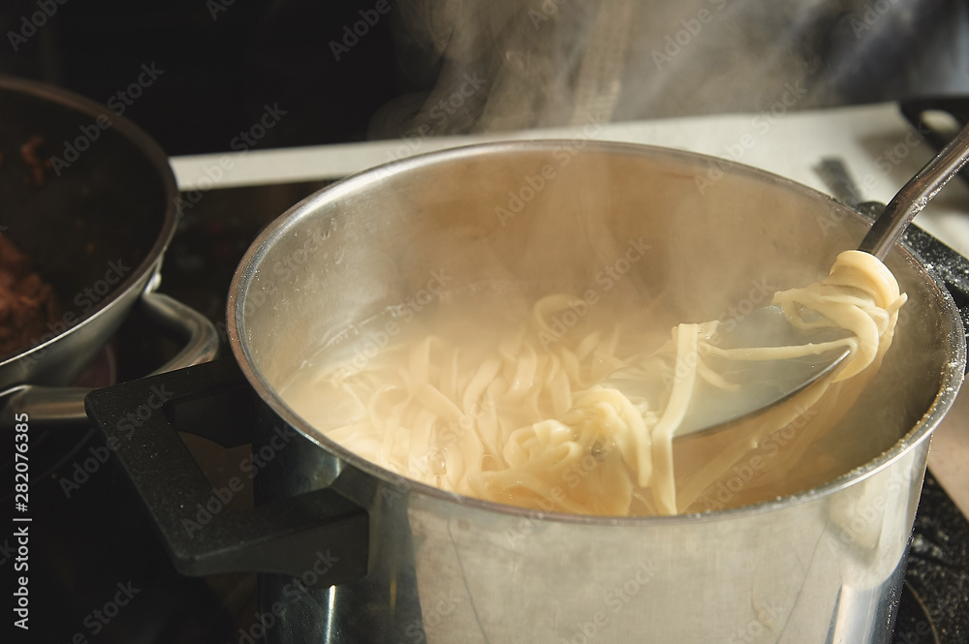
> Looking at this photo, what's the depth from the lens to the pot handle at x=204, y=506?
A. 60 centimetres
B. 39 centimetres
B. 39 centimetres
